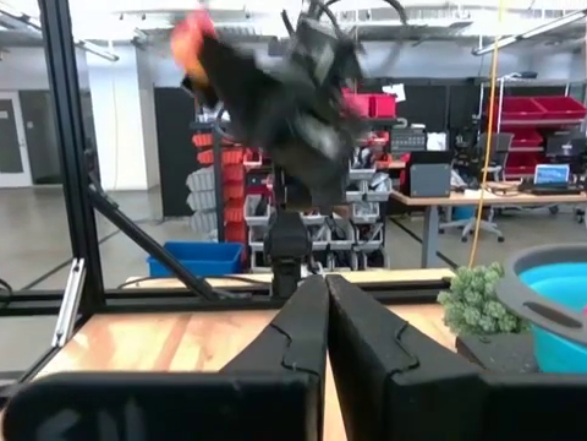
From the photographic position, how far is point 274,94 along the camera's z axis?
0.881ft

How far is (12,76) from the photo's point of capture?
4.96 meters

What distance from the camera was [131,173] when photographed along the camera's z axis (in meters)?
5.30

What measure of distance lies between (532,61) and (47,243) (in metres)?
6.03

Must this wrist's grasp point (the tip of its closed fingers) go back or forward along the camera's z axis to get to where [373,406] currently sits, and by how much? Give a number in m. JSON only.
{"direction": "back", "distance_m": 0.044}

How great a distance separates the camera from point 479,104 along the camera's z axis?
4.88m

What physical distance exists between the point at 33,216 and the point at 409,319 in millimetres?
5088

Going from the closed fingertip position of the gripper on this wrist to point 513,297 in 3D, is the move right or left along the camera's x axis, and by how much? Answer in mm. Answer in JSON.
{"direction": "right", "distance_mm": 134}

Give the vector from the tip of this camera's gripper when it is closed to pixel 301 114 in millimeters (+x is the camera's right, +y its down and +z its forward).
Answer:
(-3, -92, 164)

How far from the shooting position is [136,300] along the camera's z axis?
2.424 ft

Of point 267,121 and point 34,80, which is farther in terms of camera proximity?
point 34,80

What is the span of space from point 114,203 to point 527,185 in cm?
259.9

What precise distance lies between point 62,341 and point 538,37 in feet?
20.18

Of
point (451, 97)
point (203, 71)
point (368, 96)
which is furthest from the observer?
point (451, 97)

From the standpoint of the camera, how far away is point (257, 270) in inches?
98.61

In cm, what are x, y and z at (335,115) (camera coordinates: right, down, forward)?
(2.9, -7.2, 27.1)

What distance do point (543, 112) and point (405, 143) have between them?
2.01m

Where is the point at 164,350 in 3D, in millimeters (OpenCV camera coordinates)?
(-198, 200, 595)

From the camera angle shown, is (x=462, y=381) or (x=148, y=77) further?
(x=148, y=77)

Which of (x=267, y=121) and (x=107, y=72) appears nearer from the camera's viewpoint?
(x=267, y=121)

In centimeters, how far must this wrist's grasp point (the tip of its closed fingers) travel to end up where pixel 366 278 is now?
75.8

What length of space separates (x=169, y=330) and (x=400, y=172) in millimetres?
2055

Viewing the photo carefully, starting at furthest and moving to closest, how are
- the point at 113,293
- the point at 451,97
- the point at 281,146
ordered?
the point at 451,97 → the point at 113,293 → the point at 281,146

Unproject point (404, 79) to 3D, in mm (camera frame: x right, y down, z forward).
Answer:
(1398, -1787, 5008)

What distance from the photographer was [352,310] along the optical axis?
81mm

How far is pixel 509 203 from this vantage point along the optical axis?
2279 mm

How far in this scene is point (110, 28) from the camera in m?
4.76
